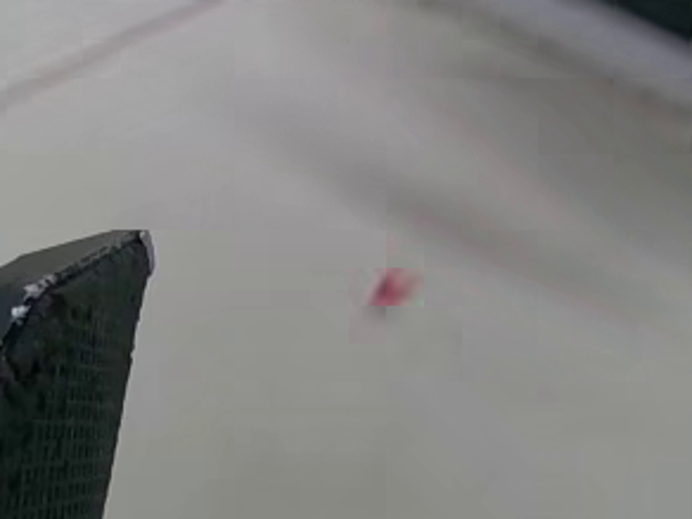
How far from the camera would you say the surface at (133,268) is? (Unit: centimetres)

10.2 cm

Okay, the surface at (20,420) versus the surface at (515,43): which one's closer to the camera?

the surface at (20,420)

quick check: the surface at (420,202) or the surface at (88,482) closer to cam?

the surface at (88,482)

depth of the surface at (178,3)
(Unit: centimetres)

34.9 cm

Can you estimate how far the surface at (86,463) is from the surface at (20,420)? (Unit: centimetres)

1.6 cm

